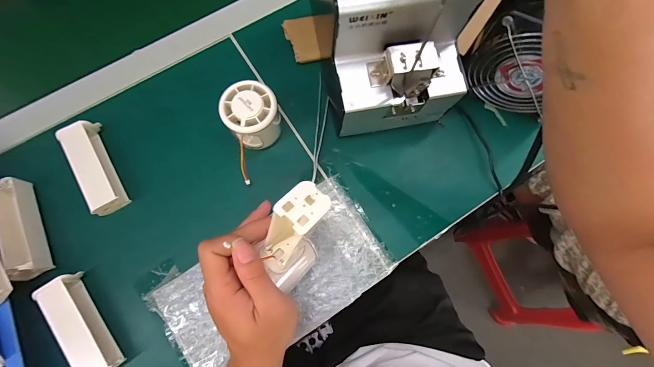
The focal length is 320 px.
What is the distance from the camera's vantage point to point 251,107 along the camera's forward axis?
316mm

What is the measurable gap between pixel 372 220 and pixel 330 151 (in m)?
0.094

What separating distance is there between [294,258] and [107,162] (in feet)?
0.797

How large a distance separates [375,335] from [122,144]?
1.433 ft

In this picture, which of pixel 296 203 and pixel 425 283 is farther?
pixel 425 283

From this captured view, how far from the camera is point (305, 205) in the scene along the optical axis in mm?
203

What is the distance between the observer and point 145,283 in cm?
33.2

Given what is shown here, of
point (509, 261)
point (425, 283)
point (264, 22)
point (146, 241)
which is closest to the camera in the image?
point (146, 241)

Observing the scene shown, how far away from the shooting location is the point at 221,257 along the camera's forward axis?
252 millimetres

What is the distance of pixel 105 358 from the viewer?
0.982 feet

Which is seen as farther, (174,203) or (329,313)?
(174,203)

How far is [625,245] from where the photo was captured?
0.220m

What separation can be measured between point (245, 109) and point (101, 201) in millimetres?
179

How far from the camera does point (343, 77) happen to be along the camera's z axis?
0.303 metres

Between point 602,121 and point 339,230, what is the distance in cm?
23.7

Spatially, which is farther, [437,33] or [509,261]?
[509,261]

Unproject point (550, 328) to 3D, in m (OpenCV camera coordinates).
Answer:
(0.510, 0.330, 0.719)

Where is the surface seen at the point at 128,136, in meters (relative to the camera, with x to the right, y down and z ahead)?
(-0.231, -0.055, 0.366)

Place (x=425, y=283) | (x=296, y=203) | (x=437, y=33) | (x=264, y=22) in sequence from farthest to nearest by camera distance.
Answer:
1. (x=425, y=283)
2. (x=264, y=22)
3. (x=437, y=33)
4. (x=296, y=203)

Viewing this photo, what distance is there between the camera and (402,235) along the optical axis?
0.348m

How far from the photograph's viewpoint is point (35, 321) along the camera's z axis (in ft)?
0.976

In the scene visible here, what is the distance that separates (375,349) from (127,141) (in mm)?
398

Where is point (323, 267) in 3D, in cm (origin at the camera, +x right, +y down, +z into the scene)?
(-0.4, 8.9, 33.5)
